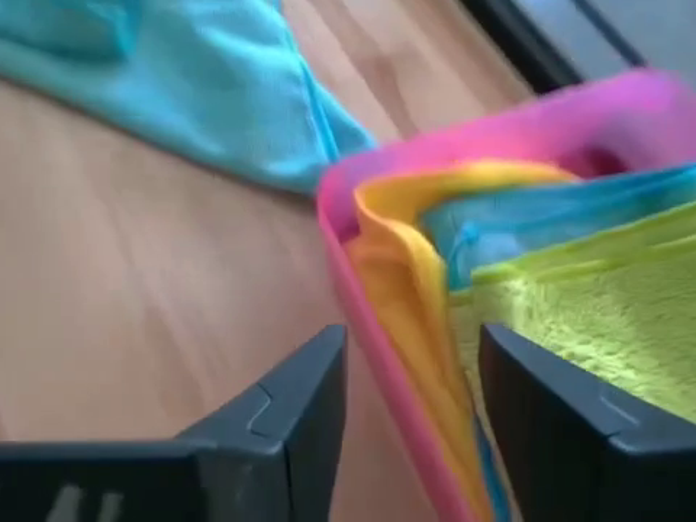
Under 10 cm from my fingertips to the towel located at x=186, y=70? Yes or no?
no

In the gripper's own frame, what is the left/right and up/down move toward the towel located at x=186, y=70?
11.3 cm to the left; 6.5 cm up

